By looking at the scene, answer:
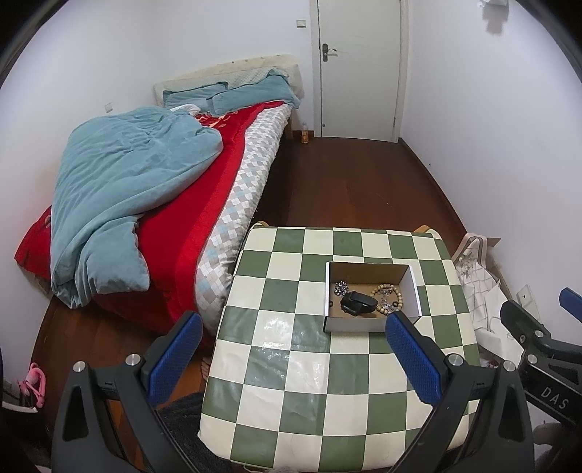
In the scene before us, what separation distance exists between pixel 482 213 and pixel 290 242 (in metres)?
1.139

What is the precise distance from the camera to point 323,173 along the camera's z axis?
167.2 cm

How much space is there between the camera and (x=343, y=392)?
330 mm

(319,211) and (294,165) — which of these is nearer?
(319,211)

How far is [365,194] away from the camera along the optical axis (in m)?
1.473

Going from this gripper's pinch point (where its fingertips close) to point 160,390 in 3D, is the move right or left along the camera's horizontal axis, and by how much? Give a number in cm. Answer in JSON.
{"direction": "left", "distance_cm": 5.1}

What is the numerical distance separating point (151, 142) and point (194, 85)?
1.621 m

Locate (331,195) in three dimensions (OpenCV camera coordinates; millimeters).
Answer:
(265, -349, 1469)

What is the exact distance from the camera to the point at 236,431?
0.283m

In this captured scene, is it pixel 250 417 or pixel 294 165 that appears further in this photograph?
pixel 294 165

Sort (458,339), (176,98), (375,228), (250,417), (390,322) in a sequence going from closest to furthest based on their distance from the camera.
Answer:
(390,322) < (250,417) < (458,339) < (375,228) < (176,98)

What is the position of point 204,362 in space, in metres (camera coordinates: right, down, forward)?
(-0.354, 0.466, 0.764)

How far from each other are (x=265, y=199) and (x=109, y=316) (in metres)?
1.245

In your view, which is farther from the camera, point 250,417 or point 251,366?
point 251,366

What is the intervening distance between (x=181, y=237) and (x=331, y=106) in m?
2.101

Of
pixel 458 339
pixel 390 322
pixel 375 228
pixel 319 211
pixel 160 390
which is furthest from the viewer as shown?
pixel 319 211

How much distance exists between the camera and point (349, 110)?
1.943 metres

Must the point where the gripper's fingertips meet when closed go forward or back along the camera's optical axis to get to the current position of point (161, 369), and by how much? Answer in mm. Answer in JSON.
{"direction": "back", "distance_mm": 65}

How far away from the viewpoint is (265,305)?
1.514 feet

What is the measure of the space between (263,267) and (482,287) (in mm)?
916

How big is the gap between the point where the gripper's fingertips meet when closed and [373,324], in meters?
0.305

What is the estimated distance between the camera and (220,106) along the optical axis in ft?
5.140

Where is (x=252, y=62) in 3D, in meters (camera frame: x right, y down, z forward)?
(-0.390, -1.770, 1.573)

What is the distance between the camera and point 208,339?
59.8 centimetres

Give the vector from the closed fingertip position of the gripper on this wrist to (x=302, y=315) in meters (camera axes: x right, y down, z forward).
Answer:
(0.020, 0.106, 0.312)

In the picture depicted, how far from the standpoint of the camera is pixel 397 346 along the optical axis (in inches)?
3.74

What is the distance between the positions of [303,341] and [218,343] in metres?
0.171
